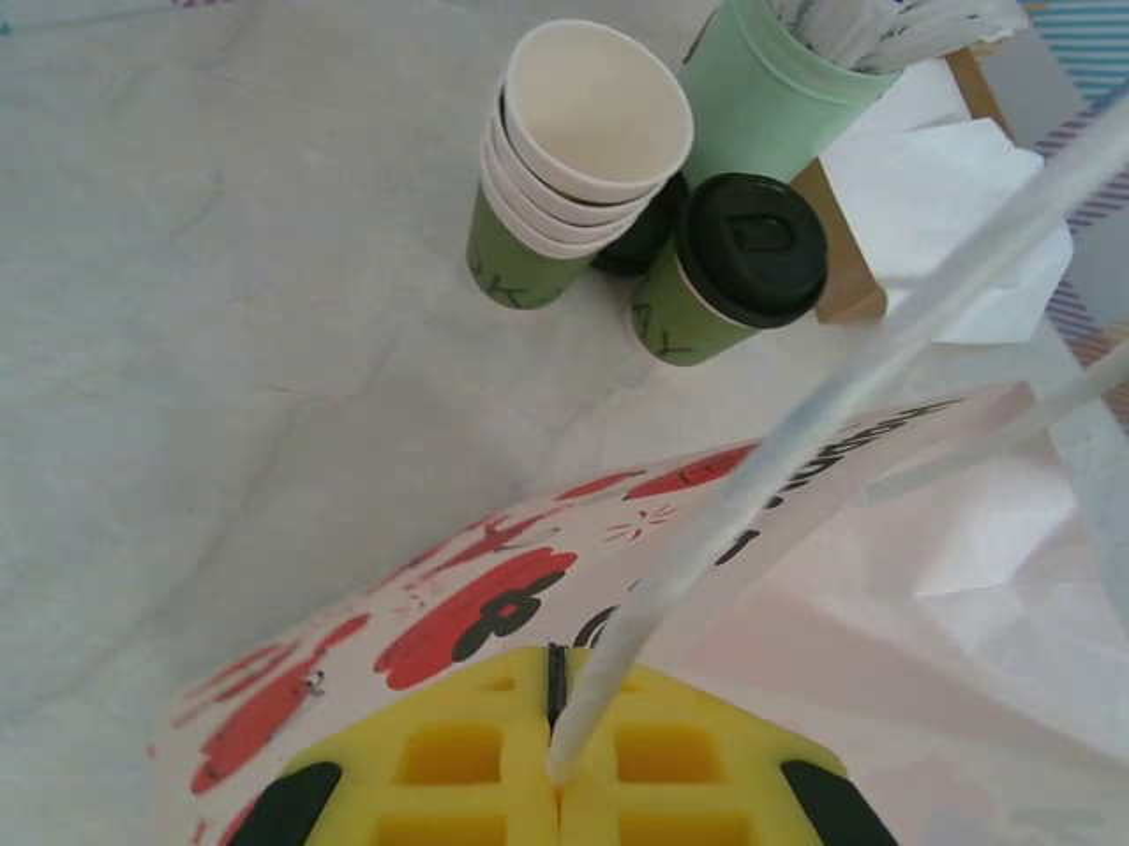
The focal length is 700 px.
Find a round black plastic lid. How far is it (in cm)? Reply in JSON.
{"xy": [750, 237], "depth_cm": 35.6}
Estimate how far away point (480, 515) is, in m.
0.394
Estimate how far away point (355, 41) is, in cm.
45.8
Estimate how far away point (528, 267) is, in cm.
36.3
